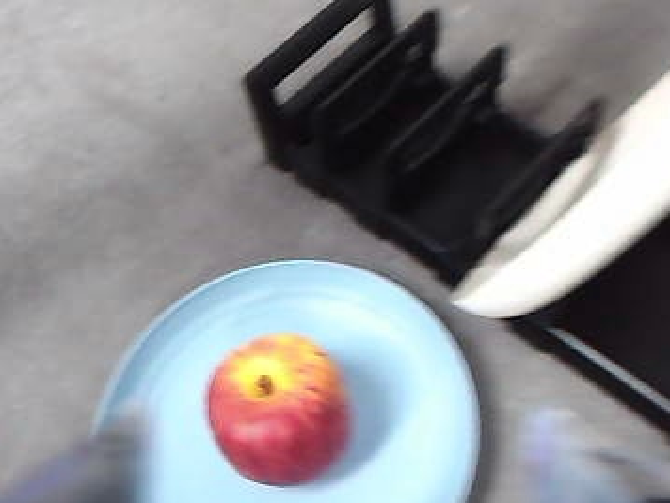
What is the lateral distance, with direction, from the gripper tips to the apple located at (x=277, y=407)?
a. left: 0.03m b. right: 0.03m
=> a
Report the distance the apple located at (x=277, y=407) lies ahead of the fingertips along the gripper's heading.
a. 0.23m b. 0.16m
=> a
